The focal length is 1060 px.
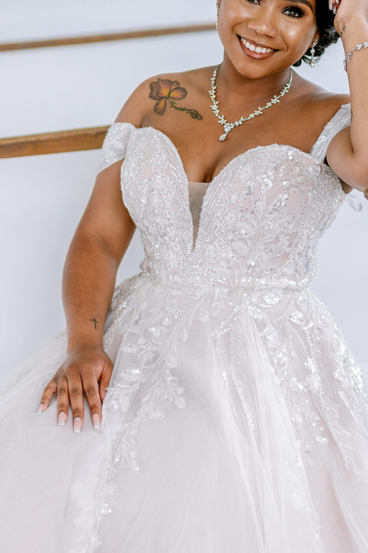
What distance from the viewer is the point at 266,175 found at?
173cm

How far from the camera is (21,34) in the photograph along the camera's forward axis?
4084 mm

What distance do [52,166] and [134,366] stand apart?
2.14 ft

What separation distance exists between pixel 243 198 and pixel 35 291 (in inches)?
26.3

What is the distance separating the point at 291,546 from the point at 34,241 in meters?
1.00

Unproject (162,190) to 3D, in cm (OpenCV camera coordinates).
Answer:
(-4, -14, 180)

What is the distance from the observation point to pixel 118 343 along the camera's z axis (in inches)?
70.8

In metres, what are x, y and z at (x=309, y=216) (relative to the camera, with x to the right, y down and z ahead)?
(0.21, -0.10, 1.76)

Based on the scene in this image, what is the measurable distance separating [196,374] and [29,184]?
0.73 m

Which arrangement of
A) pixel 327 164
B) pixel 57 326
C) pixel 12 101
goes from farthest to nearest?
pixel 12 101 > pixel 57 326 > pixel 327 164

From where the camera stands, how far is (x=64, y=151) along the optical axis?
2.16 metres

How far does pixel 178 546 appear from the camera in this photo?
1420 mm

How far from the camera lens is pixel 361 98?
62.8 inches

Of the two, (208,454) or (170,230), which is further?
(170,230)

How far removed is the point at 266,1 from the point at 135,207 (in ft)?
1.34

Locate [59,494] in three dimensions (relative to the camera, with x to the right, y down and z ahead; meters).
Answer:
(-0.17, 0.30, 1.49)

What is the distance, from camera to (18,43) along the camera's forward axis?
2842mm

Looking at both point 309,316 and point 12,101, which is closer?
point 309,316

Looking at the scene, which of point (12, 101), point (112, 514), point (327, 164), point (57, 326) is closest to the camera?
point (112, 514)

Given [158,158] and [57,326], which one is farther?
[57,326]

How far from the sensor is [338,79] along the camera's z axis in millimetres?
2778

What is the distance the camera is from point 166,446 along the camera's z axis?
1.52m

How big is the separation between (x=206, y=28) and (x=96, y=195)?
1.12 meters
